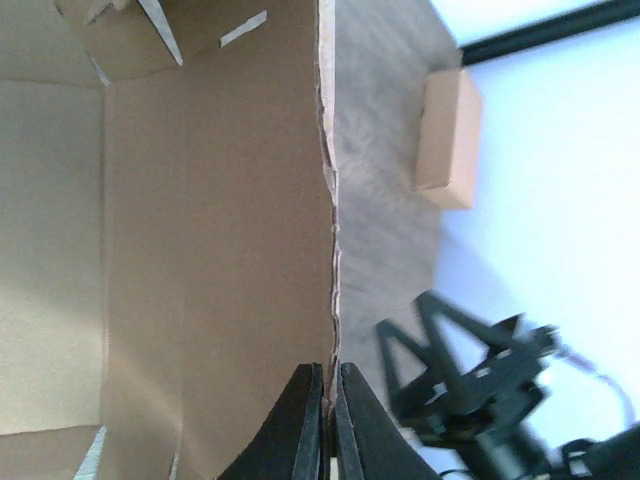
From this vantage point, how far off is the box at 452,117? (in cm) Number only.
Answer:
54
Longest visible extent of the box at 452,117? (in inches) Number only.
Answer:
8
